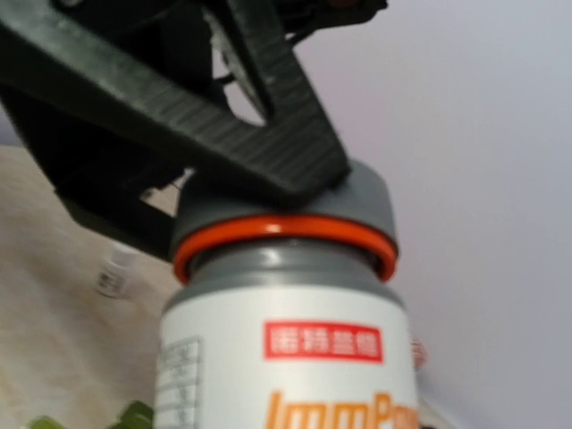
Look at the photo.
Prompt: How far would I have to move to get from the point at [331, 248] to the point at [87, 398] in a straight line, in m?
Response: about 0.341 metres

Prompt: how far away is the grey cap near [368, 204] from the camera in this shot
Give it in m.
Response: about 0.087 metres

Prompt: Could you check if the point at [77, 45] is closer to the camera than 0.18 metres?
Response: yep

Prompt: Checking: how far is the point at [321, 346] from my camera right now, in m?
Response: about 0.067 metres

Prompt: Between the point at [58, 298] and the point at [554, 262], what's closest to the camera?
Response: the point at [58, 298]

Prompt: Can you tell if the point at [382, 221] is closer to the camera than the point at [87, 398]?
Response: yep

